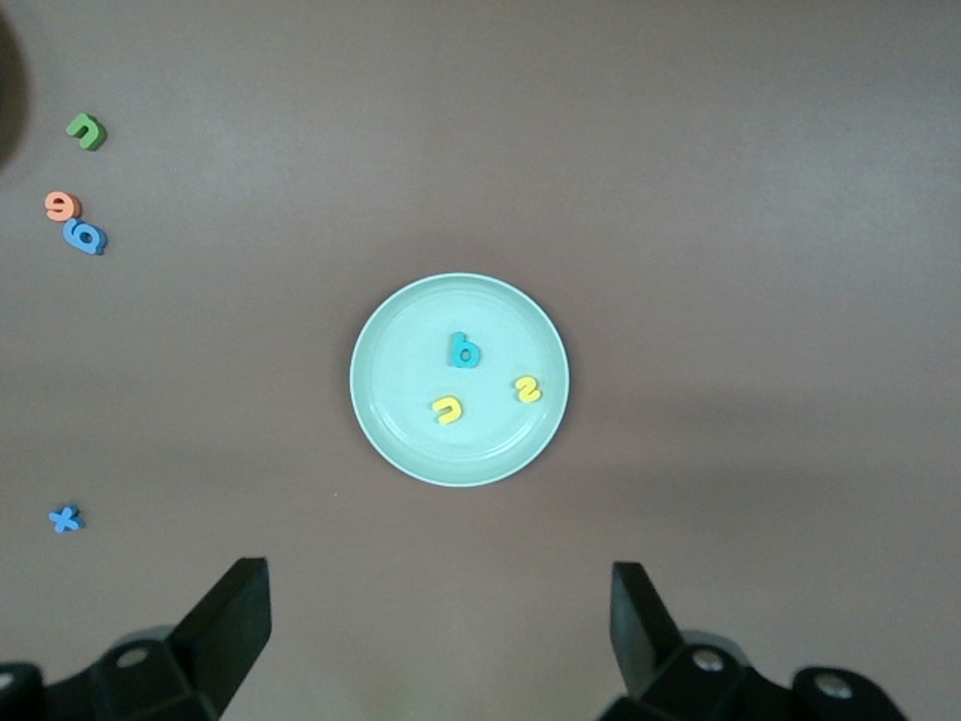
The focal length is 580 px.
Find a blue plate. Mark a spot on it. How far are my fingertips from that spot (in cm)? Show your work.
Where the fingertips would meet: at (445, 574), depth ≈ 16.4 cm
Blue plate: at (445, 323), depth ≈ 53.6 cm
Ahead = object depth − fingertip depth = 53.6 − 16.4 = 37.2 cm
Right of the fingertips ≈ -2.5 cm
Down from the fingertips ≈ -9.6 cm
Total distance = √(ahead² + right² + down²) = √(37.2² + (-2.5)² + (-9.6)²) = 38.5 cm
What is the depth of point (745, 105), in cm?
50.8
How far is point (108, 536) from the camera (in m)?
0.59
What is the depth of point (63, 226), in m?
0.53
